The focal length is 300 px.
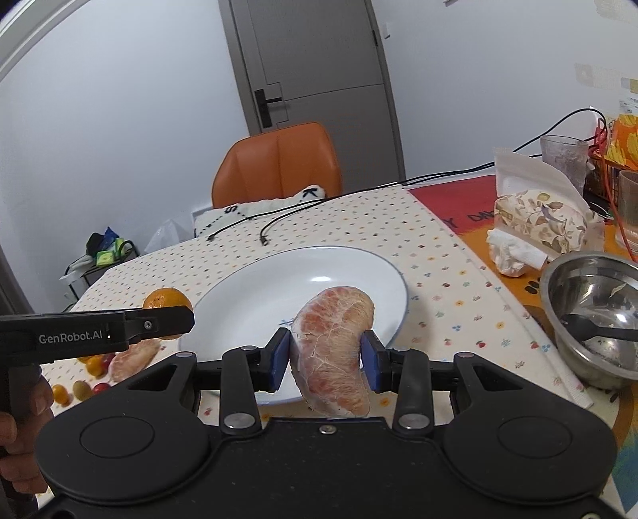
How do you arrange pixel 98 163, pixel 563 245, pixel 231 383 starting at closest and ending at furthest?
pixel 231 383 → pixel 563 245 → pixel 98 163

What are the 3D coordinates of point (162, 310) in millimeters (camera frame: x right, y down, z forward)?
(-103, 29, 165)

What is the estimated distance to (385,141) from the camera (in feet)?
5.677

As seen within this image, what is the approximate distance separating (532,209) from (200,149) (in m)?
1.766

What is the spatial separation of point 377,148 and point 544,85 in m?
1.266

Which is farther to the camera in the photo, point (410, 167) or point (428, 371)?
point (410, 167)

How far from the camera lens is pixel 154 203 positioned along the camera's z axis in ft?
5.522

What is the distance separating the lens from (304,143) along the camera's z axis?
2.967 ft

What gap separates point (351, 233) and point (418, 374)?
374 mm

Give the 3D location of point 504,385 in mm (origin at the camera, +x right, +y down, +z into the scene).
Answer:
(50, 35, 69)

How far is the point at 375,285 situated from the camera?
0.278 m

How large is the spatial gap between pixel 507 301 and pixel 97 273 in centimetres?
229.4

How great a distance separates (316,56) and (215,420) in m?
1.807

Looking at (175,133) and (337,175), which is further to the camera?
(175,133)

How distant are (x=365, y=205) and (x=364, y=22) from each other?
5.174 ft

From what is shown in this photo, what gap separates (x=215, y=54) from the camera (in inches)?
52.57

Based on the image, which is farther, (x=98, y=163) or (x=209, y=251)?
(x=98, y=163)

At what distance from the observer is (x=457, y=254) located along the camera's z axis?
12.82 inches

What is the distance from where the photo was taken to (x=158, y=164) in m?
1.576

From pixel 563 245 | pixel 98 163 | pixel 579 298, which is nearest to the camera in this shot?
pixel 579 298

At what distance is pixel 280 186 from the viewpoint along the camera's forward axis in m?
0.996

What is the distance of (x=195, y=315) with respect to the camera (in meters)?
0.272

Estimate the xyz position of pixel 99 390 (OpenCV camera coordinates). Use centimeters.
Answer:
(-23.1, 12.8, 21.5)
